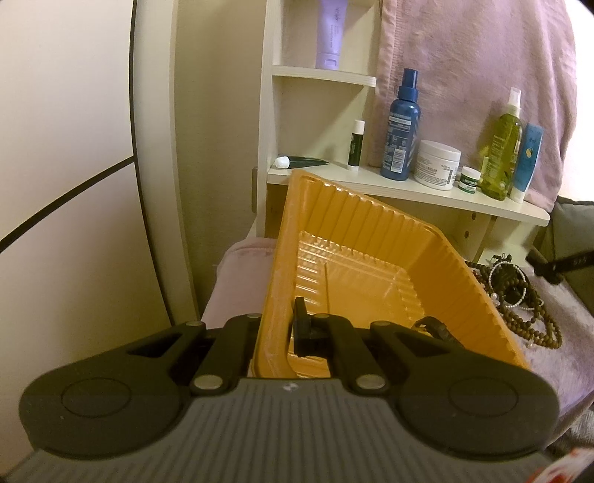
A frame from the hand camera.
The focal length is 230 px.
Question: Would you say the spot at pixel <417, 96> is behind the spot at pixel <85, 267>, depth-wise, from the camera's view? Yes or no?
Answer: yes

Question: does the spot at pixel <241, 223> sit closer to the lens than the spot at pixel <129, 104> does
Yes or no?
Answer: no

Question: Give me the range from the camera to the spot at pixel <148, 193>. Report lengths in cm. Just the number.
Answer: 32.1

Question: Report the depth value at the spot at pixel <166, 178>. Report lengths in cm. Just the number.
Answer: 31.4

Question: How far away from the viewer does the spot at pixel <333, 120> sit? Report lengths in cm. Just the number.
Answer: 32.9

